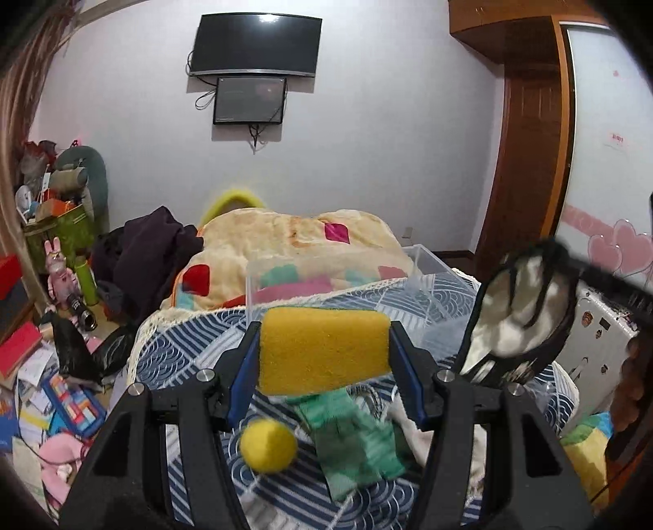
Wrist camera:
Q1. Point to a yellow ball.
A1. x=268, y=447

Q2. the green cloth further from lens than the spot at x=341, y=354
True or false?
A2. true

Q3. Camera-to-spot at x=238, y=60 range?
A3. 38.6 inches

Q4. Give the pixel coordinates of a yellow sponge.
A4. x=325, y=353

